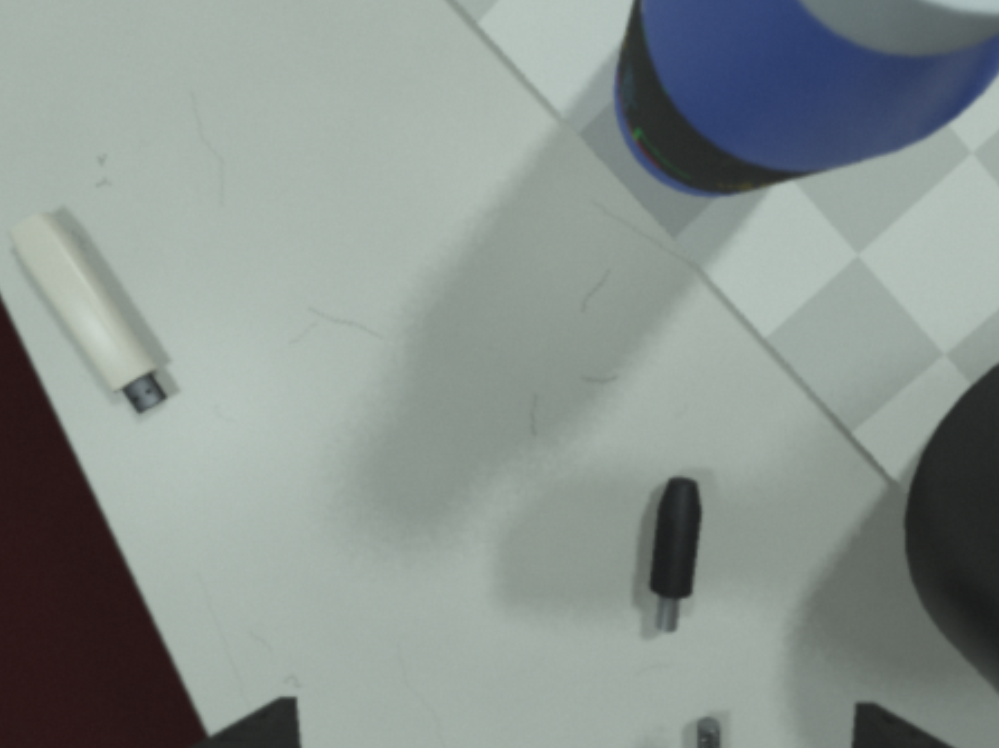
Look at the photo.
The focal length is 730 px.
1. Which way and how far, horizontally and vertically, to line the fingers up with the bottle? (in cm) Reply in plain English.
2 cm to the right and 11 cm up, roughly.
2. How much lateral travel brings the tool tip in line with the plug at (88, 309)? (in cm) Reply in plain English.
Around 11 cm to the left.
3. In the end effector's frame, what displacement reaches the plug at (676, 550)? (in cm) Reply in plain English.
About 2 cm to the right, 2 cm up and 4 cm forward.
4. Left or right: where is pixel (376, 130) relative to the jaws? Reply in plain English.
My answer: left.
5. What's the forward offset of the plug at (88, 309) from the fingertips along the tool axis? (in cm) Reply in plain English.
5 cm more.
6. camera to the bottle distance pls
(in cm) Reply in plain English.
About 7 cm.
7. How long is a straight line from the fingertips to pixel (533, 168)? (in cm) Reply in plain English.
Around 12 cm to pixel (533, 168).
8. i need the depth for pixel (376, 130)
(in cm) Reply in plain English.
Estimated at 16 cm.
